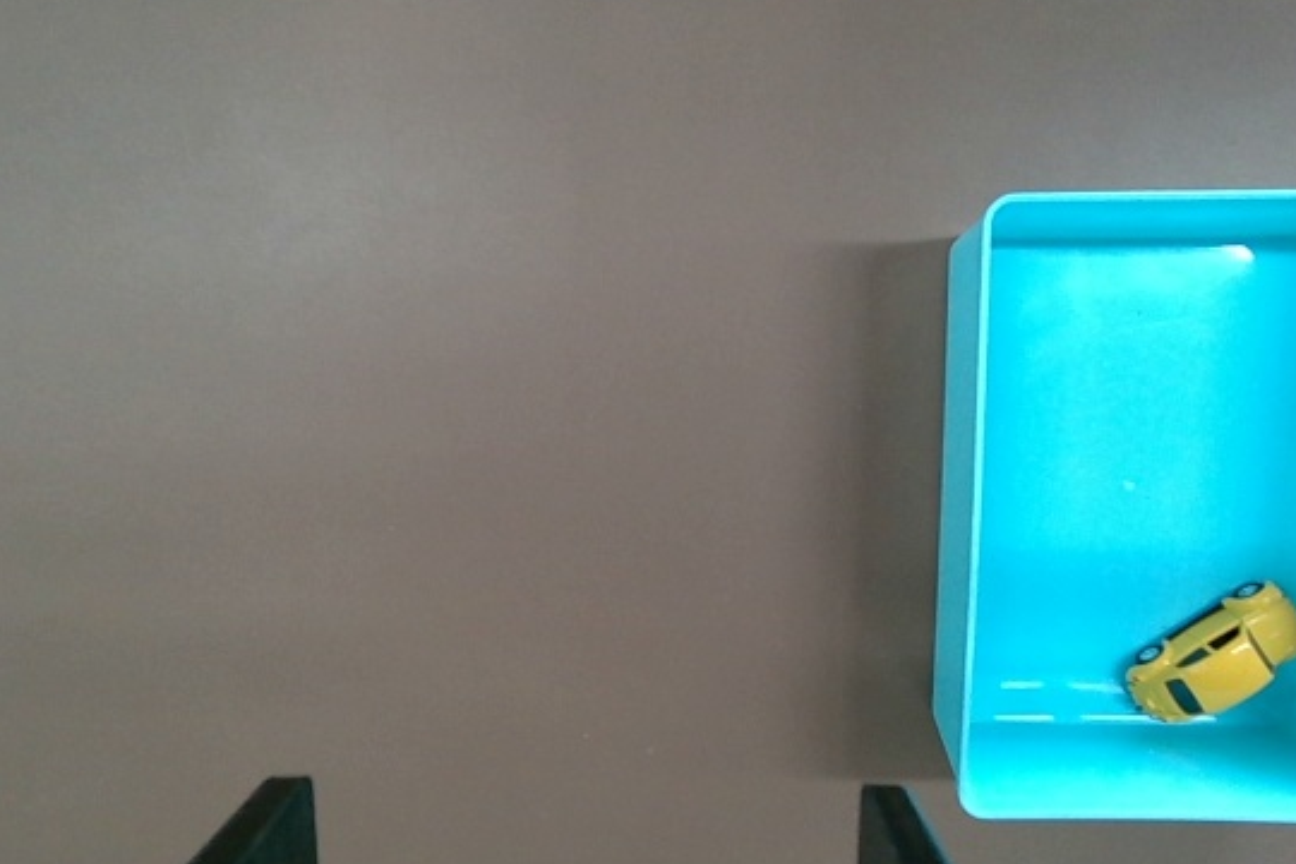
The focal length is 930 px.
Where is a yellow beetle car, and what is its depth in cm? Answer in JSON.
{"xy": [1218, 656], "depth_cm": 53.9}
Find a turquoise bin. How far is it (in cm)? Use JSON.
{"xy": [1182, 390], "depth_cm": 55.1}
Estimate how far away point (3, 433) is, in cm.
59.2
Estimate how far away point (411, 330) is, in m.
0.570
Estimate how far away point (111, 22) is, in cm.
55.4
